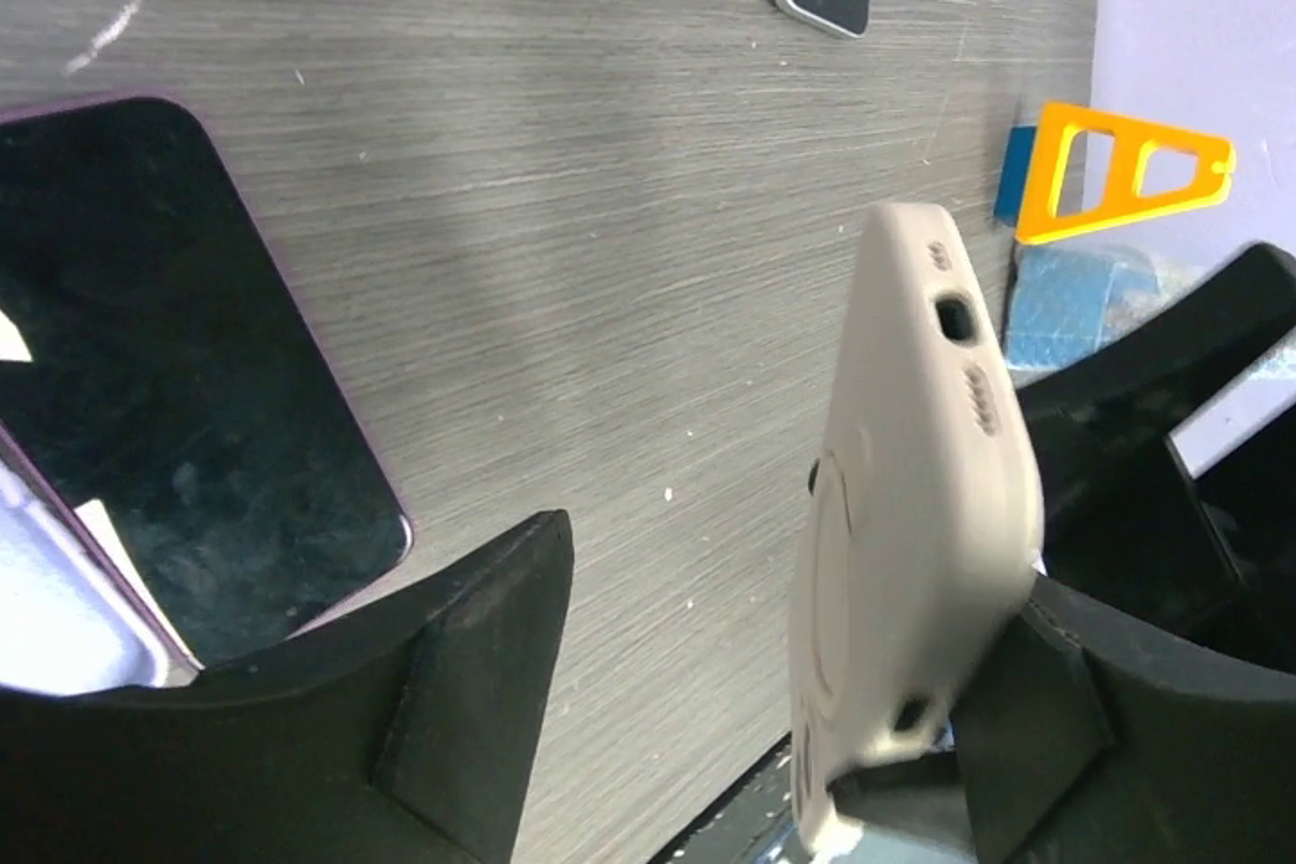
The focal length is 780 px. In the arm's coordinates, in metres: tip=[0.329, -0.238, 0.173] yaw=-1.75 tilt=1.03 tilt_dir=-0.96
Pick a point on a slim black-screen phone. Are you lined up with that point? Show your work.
Slim black-screen phone: pixel (171, 409)
Spot straight below the gripper: (741, 529)
Gap right in the image ≈ -0.054 m
Gap up in the image ≈ 0.014 m
Image right, in the arm's axes = (cos(yaw), sin(yaw)) = (cos(-1.75), sin(-1.75)) = (-0.178, -0.984)
Image up, in the arm's axes = (-sin(yaw), cos(yaw)) = (0.984, -0.178)
Move = gap right × image right + gap up × image up = -0.054 × (-0.178, -0.984) + 0.014 × (0.984, -0.178) = (0.023, 0.051) m
Goal = tip + move = (0.329, -0.238) + (0.023, 0.051) = (0.352, -0.187) m
Length of the move = √(0.023² + 0.051²) = 0.056 m
Lined up (within 0.02 m)? 0.056 ≥ 0.02, so no
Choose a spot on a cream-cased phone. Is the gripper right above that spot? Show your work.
Cream-cased phone: pixel (924, 526)
Spot straight below the gripper: (741, 529)
Gap right in the image ≈ -0.023 m (as if seen from straight overhead; perspective puts the point's pixel right of the landing spot)
Gap up in the image ≈ 0.018 m
Image right, in the arm's axes = (cos(yaw), sin(yaw)) = (cos(-1.75), sin(-1.75)) = (-0.178, -0.984)
Image up, in the arm's axes = (-sin(yaw), cos(yaw)) = (0.984, -0.178)
Move = gap right × image right + gap up × image up = -0.023 × (-0.178, -0.984) + 0.018 × (0.984, -0.178) = (0.022, 0.019) m
Goal = tip + move = (0.329, -0.238) + (0.022, 0.019) = (0.351, -0.219) m
Length of the move = √(0.022² + 0.019²) = 0.029 m
Lined up (within 0.02 m)? 0.029 ≥ 0.02, so no
